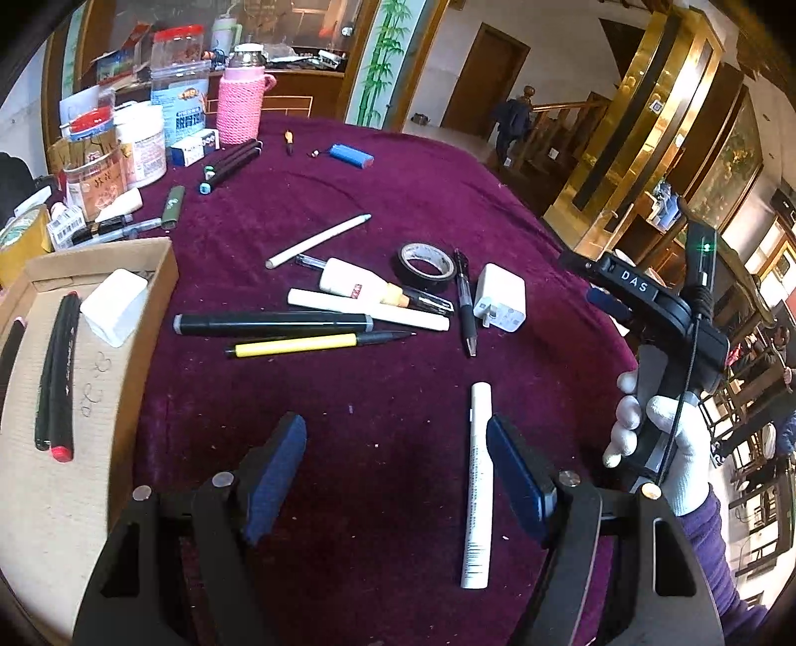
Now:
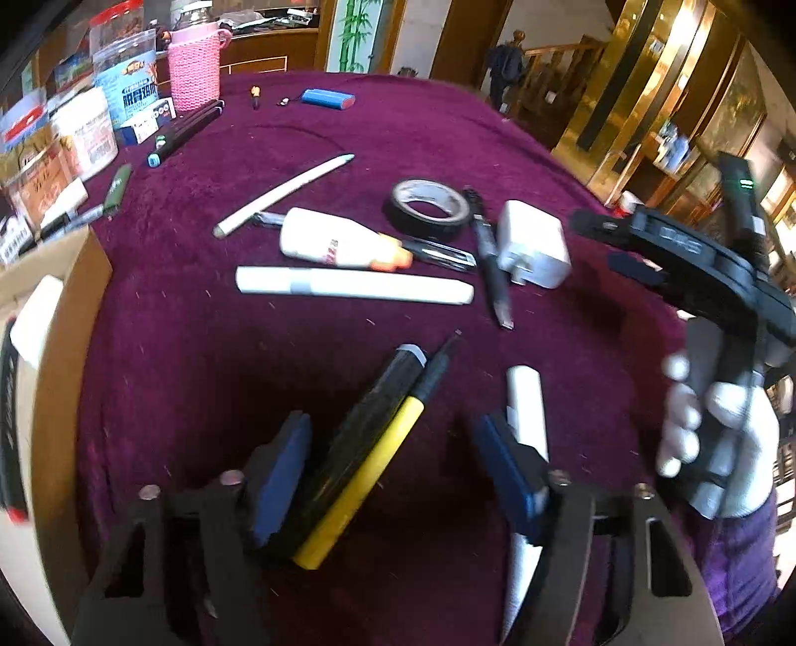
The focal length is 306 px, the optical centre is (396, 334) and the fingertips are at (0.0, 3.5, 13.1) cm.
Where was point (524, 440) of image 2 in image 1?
[478, 433]
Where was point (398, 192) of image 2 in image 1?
[403, 251]
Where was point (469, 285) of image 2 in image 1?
[449, 322]
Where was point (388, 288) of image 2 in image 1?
[391, 316]
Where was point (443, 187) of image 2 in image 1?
[437, 250]
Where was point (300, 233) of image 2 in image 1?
[335, 276]
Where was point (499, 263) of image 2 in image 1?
[473, 311]
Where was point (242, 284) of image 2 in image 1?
[291, 301]
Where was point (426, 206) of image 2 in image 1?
[423, 264]
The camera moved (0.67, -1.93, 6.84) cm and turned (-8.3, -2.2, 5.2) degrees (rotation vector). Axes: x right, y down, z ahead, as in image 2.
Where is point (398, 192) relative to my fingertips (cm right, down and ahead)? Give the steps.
Same point in image 1: (403, 251)
Lens distortion: small
With the camera's turn undone = (403, 251) rotated by (8.3, 2.2, -5.2) degrees = (405, 200)
Shift in y = 200 - 192 = 8 px, too small to triangulate
Estimated depth ≈ 19.2 cm
Right of the camera ≈ 0.1 cm
Down from the camera ≈ -9.7 cm
From the fingertips = (right, down, depth) - fingertips = (0.1, -9.7, 19.2) - (0.0, 3.5, 13.1) = (0.1, -13.2, 6.1) cm
Would closing now pinch that exact spot? no
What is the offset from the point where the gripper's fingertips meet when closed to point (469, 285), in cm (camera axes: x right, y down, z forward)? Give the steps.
Same point in image 1: (449, 322)
Lens distortion: too large to triangulate
Estimated depth ≈ 17.0 cm
Right of the camera ≈ 4.2 cm
Down from the camera ≈ -2.8 cm
From the fingertips = (right, down, depth) - fingertips = (4.2, -2.8, 17.0) - (0.0, 3.5, 13.1) = (4.2, -6.3, 3.9) cm
Would closing now pinch that exact spot? no
